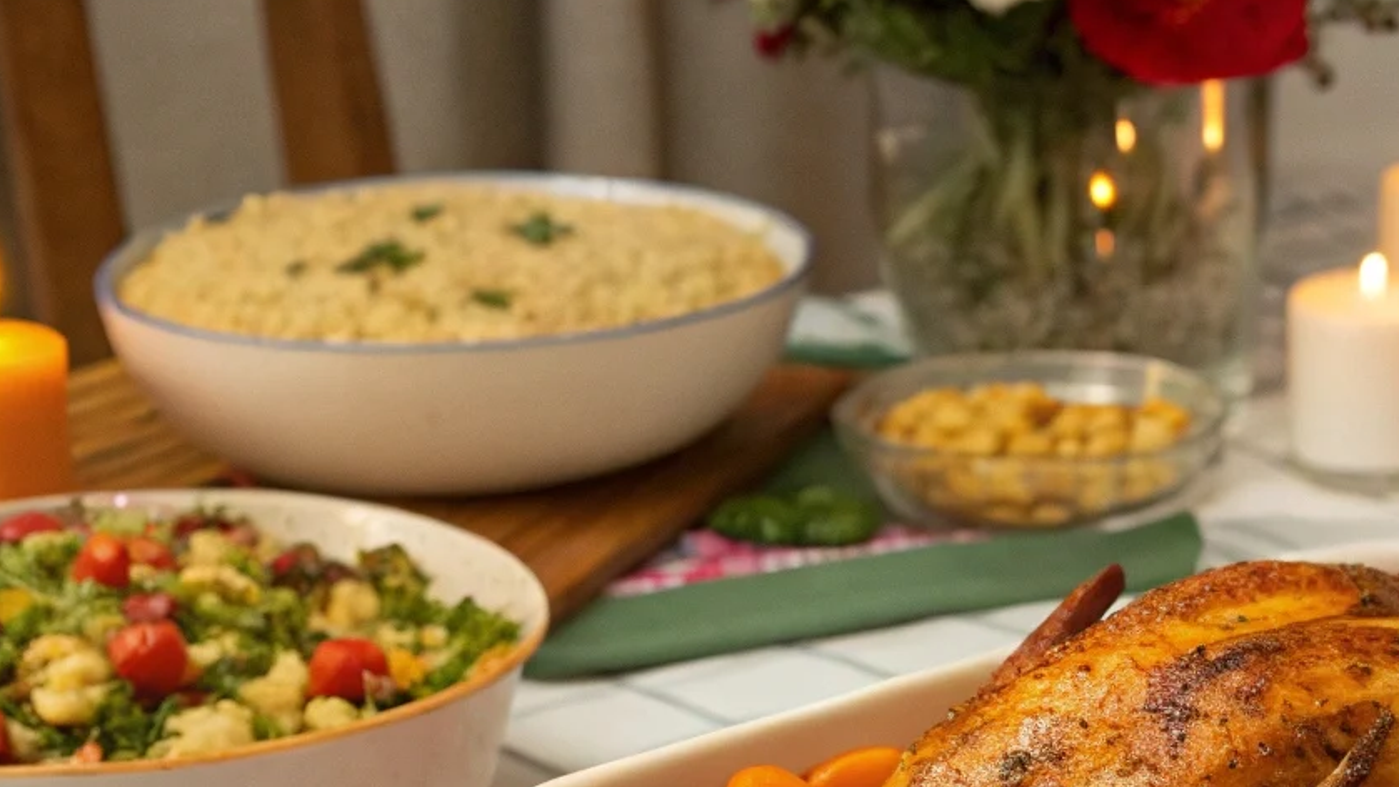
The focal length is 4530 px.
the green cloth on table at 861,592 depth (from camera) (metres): 1.5
